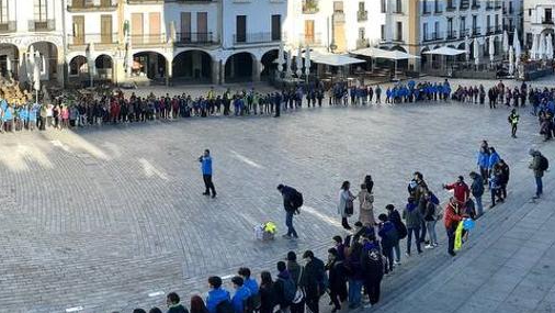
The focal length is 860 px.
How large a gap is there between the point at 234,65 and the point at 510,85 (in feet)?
49.4

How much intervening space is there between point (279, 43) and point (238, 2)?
3.89m

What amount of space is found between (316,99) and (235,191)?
19.0 meters

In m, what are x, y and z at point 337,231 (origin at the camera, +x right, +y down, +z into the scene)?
(1.14, 1.45, 17.27)

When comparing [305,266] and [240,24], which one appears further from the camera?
[240,24]

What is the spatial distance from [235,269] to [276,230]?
2.54 metres

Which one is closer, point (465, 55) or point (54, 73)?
point (54, 73)

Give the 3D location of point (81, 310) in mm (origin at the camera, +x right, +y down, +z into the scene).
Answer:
(-2885, 2267, 12570)

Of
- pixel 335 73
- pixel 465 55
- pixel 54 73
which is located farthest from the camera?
pixel 465 55

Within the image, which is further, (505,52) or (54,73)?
(505,52)

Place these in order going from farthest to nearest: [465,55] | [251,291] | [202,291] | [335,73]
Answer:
[465,55] → [335,73] → [202,291] → [251,291]

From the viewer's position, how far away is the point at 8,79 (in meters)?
40.9

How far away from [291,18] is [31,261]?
1486 inches

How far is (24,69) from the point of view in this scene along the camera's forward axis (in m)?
40.0

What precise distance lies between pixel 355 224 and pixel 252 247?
201cm

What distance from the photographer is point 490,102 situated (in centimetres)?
3816

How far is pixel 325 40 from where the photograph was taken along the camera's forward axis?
54.2 m

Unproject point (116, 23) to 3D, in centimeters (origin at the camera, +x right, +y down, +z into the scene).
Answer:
(-818, -678, 4317)

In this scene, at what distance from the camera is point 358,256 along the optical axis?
1251 cm

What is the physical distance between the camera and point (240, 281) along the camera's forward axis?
1070 cm

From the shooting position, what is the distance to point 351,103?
3939 cm

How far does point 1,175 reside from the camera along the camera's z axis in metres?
22.0

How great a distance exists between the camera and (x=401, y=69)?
59.5 metres
